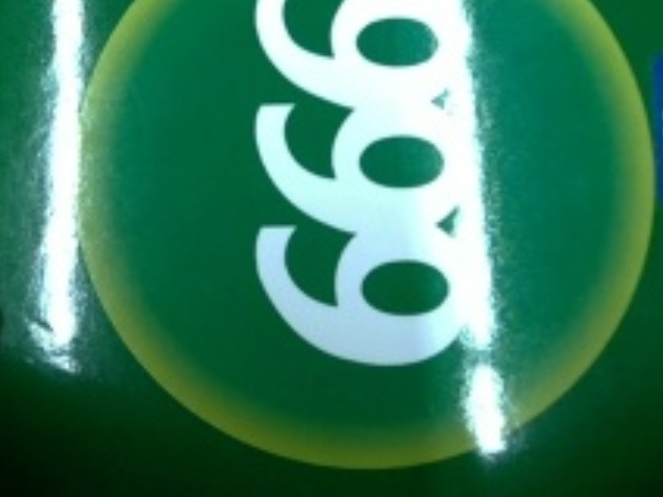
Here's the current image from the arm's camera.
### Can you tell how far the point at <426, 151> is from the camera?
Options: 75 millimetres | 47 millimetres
75 millimetres

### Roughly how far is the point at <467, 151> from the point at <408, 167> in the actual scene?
7 millimetres.

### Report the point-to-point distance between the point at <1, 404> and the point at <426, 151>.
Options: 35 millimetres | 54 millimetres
54 millimetres

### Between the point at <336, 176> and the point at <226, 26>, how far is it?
21 millimetres.

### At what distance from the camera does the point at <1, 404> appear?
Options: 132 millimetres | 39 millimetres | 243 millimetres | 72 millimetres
72 millimetres

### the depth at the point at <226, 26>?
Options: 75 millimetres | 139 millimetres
75 millimetres

